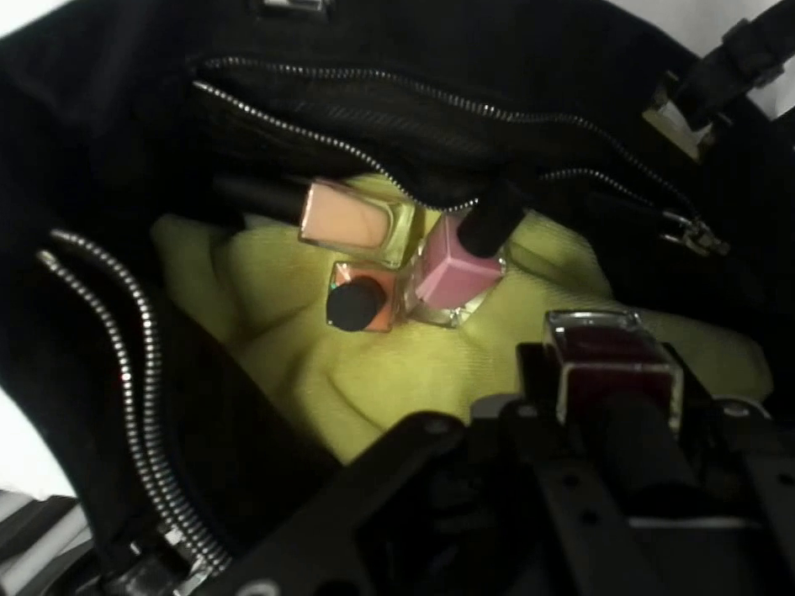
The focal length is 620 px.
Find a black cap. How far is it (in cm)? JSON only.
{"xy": [359, 296], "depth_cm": 22.6}
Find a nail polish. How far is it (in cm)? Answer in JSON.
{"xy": [352, 223], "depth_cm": 24.7}
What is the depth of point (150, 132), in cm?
20.2
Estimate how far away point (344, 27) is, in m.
0.20
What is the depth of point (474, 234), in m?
0.23
